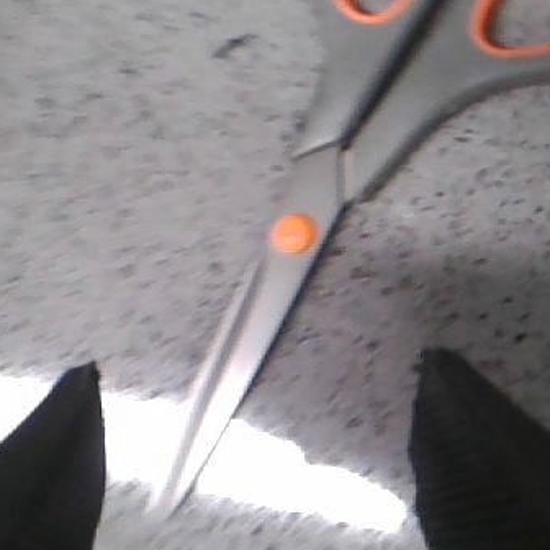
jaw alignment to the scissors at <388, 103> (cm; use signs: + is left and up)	[-3, +2]
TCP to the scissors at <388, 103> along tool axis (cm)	9
